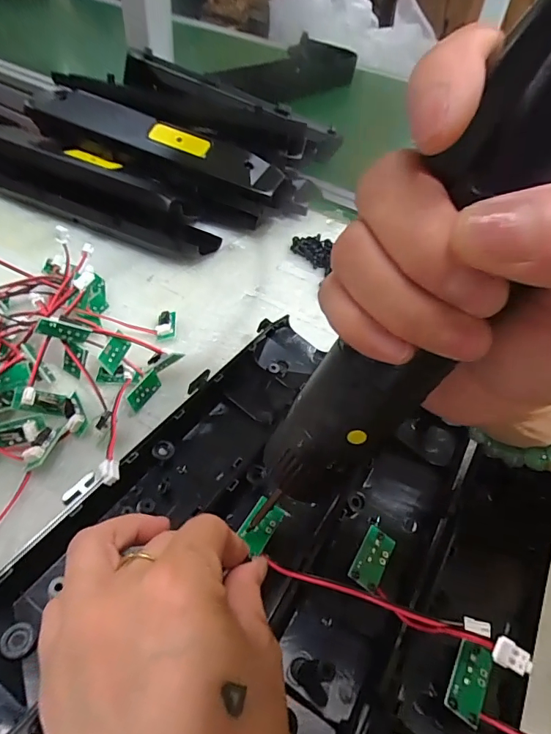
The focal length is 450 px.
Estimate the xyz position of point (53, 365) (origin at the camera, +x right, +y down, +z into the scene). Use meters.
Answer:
(-0.155, -0.001, 0.310)

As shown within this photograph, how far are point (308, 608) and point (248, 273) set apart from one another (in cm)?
28.1

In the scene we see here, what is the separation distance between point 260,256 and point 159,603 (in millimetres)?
351

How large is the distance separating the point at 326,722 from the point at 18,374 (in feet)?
0.803

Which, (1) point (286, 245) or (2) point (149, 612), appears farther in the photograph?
(1) point (286, 245)

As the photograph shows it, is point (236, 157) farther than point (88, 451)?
Yes

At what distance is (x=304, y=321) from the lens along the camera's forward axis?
1.222 feet

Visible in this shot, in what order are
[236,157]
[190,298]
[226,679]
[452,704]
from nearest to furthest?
[226,679] < [452,704] < [190,298] < [236,157]

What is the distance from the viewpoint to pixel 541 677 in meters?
0.213

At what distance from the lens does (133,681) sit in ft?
0.403

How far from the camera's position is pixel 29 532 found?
0.229m

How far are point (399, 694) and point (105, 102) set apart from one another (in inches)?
20.76

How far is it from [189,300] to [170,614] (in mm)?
277

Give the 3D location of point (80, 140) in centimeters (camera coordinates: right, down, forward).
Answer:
(-19.3, -22.5, 44.1)

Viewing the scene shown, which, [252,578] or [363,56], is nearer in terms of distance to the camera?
[252,578]

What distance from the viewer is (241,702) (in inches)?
4.99

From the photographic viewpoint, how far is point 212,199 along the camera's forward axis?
0.432 meters

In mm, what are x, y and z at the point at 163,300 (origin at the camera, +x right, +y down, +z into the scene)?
(-93, -55, 369)

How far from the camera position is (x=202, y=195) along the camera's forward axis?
432 mm

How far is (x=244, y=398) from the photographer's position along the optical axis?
292mm

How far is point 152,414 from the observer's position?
11.36 inches

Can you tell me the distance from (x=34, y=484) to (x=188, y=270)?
22.5cm

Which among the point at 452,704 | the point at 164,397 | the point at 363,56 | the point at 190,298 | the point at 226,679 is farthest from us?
the point at 363,56
